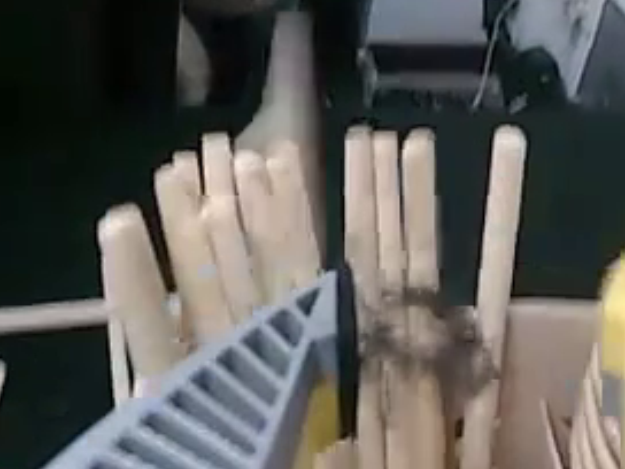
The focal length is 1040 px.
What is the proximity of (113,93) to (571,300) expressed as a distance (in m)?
0.243

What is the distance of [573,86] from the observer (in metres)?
1.363

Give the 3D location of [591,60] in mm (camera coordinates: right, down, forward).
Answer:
(365, -225, 1329)

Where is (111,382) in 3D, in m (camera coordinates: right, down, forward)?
(-0.070, 0.051, 0.385)

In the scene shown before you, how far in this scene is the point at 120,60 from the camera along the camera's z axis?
512 millimetres

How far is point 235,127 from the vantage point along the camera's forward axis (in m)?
0.510

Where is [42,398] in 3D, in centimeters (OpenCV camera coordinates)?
(-9.1, 5.5, 37.7)

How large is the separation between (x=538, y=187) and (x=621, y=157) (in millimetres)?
58

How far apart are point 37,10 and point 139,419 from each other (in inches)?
16.17

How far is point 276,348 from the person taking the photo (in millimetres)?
115

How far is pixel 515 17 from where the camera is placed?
1503 millimetres

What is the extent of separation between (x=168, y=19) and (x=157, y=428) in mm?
422

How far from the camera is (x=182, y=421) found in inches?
4.01

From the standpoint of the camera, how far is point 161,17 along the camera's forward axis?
0.501 m

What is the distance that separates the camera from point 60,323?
0.404 m

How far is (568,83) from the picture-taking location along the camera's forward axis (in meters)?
1.365

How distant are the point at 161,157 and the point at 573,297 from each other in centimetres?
19.5
